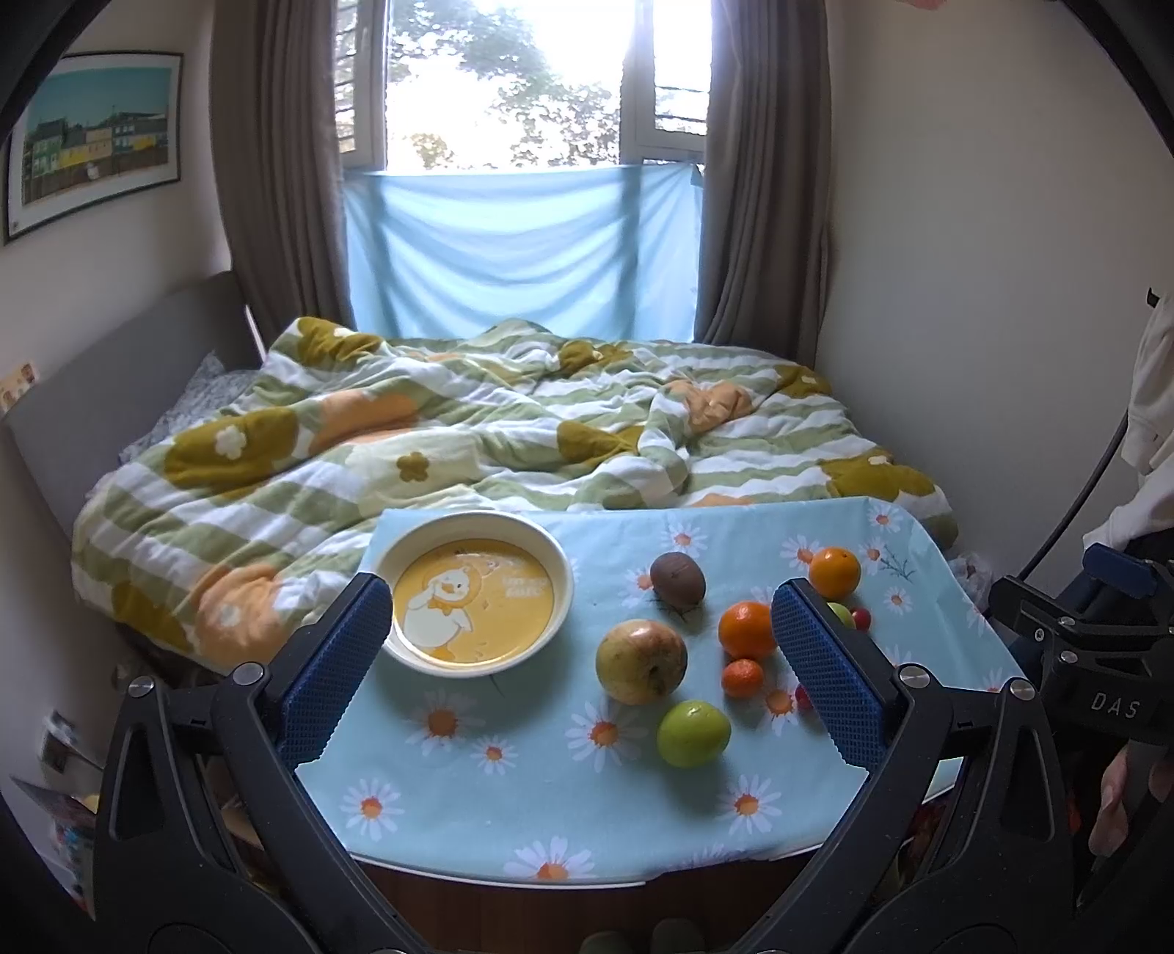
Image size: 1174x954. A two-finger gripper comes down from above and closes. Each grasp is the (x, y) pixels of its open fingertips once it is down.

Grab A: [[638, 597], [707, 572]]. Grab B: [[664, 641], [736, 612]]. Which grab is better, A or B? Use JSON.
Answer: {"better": "A", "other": "misses"}

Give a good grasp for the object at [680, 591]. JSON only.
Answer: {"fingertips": [[643, 598], [707, 578]]}

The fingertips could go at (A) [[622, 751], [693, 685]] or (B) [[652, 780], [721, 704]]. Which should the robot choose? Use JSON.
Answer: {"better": "B", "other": "slips"}

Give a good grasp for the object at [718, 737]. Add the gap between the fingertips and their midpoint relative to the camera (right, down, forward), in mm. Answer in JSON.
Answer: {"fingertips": [[649, 720], [731, 762]], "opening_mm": 75, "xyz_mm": [80, 223, 285]}

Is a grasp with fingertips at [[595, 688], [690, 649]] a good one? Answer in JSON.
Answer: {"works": true}

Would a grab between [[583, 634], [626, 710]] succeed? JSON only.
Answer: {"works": false, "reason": "slips"}

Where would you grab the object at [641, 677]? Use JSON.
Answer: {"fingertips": [[591, 649], [693, 664]]}

